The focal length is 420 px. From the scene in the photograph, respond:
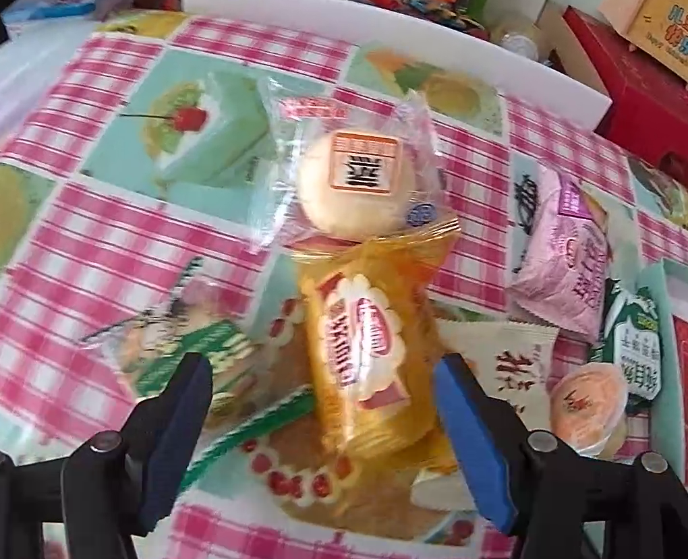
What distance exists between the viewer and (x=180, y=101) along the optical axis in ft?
0.72

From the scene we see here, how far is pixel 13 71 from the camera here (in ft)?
0.74

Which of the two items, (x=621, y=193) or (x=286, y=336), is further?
(x=621, y=193)

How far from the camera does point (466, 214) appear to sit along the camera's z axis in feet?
0.75

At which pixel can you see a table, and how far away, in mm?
(65, 235), 175 mm

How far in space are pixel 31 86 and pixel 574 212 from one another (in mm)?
373

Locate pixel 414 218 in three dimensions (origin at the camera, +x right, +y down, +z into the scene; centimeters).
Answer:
(3.3, -2.8, 18.8)

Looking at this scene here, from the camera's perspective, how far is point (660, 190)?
284 millimetres

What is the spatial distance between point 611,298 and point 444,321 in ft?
0.33

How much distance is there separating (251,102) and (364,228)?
11.3cm

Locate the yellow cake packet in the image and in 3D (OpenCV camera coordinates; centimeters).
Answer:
(364,350), at (0.7, 2.3, 13.1)

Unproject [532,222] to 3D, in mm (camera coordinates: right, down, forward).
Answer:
(117, -34, 237)

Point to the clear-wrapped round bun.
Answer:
(355, 182)

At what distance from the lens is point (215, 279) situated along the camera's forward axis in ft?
0.59

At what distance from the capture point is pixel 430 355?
138 millimetres

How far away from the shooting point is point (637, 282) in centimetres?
23.7

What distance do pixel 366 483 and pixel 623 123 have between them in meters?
0.42

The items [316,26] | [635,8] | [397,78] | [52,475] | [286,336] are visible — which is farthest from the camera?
[635,8]

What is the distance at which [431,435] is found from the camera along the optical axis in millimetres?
139
